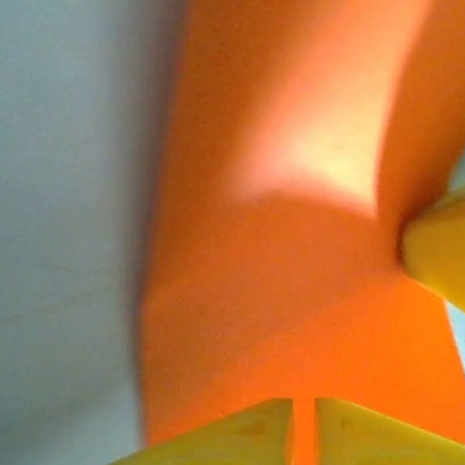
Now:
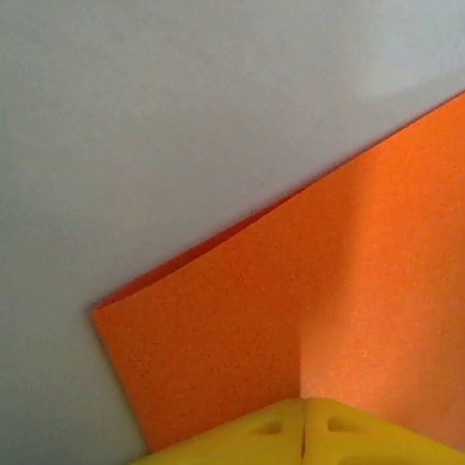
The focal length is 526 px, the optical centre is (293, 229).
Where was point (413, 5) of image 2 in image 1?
out of view
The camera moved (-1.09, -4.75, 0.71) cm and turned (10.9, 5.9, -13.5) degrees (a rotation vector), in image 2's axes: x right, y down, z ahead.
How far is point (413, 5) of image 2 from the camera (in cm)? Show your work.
Match in image 1: out of view, so can't triangulate
Estimated depth ≈ 8.0 cm
